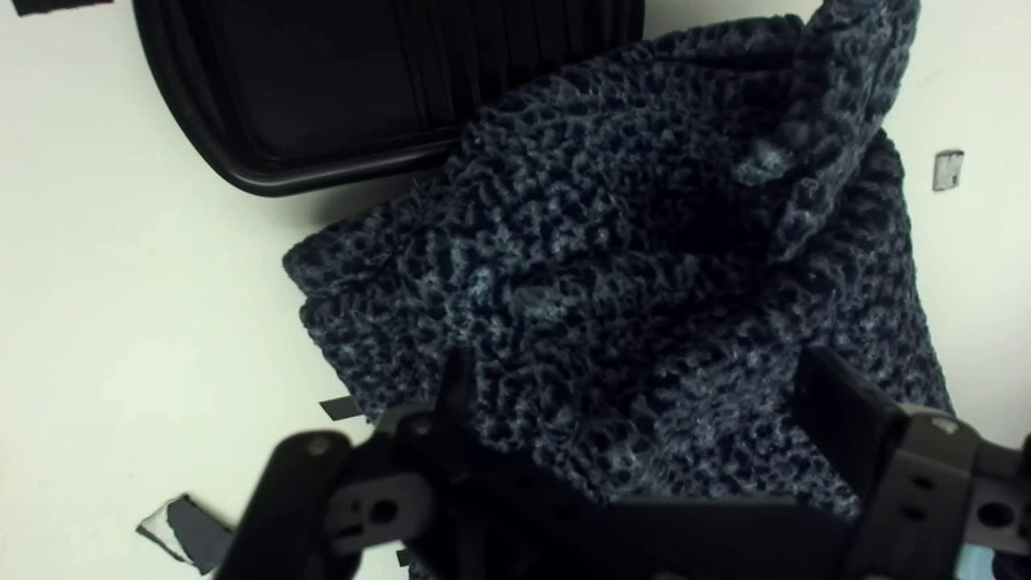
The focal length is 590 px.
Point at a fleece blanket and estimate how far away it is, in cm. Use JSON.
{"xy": [612, 283], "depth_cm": 27.1}
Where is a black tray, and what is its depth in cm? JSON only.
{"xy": [314, 89], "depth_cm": 33.3}
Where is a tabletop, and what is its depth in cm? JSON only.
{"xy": [161, 306], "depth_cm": 38.8}
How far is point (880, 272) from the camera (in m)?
0.263
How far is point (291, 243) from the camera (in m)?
0.378
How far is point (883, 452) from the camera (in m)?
0.116
